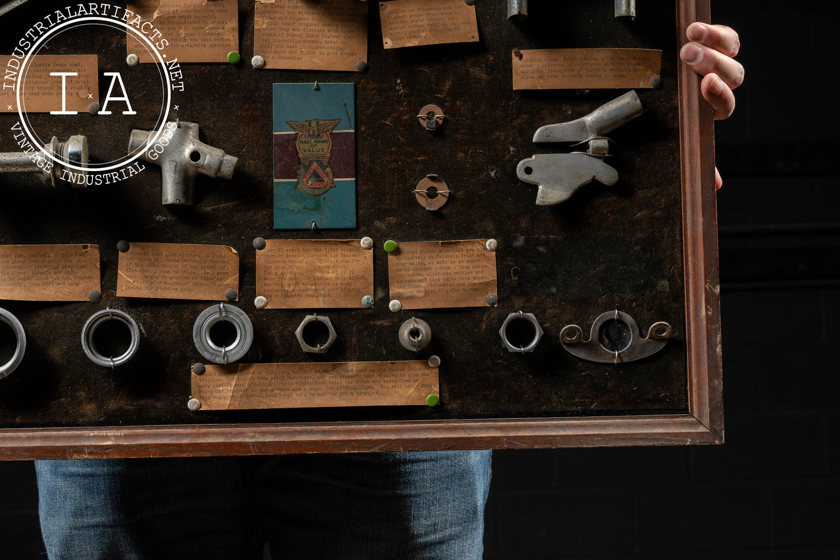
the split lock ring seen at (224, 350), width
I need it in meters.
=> Just about 0.045 m.
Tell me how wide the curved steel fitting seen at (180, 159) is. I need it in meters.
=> 0.077 m, roughly.
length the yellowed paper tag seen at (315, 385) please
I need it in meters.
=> Roughly 0.182 m at its longest.
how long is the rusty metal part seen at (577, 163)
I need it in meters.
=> Probably 0.104 m.
